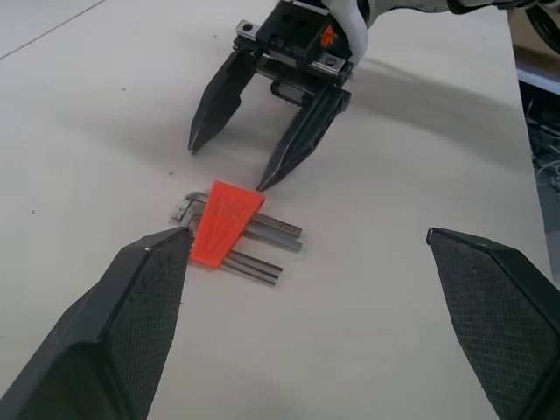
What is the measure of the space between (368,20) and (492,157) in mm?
133

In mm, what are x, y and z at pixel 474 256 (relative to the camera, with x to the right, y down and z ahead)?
(46, 10, 80)

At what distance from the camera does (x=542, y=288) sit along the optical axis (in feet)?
0.215

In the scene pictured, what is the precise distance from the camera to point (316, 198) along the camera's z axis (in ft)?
0.668

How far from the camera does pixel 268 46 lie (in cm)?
19.7

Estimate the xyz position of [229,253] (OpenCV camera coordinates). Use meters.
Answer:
(-0.025, 0.021, 0.176)

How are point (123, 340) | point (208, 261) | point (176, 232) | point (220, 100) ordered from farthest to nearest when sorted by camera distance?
point (220, 100)
point (208, 261)
point (176, 232)
point (123, 340)

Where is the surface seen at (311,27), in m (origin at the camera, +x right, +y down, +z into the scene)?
(0.018, -0.104, 0.191)

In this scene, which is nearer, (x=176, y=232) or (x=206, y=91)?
(x=176, y=232)

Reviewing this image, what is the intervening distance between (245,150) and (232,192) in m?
0.044

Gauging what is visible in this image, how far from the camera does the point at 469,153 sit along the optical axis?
0.251 metres

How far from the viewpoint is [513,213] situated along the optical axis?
0.720ft

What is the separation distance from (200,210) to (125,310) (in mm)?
129

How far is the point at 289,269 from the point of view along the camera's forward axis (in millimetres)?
175

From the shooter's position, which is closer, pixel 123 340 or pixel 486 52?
pixel 123 340

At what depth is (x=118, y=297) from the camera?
0.063 meters

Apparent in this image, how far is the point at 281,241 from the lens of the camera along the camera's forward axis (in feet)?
0.603

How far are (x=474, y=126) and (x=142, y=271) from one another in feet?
0.939

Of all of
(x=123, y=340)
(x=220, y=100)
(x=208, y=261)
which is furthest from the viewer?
(x=220, y=100)

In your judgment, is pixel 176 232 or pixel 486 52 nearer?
pixel 176 232

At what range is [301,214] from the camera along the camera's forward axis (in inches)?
7.69

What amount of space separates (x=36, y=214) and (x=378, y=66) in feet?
0.927

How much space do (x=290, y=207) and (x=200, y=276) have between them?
0.064 metres
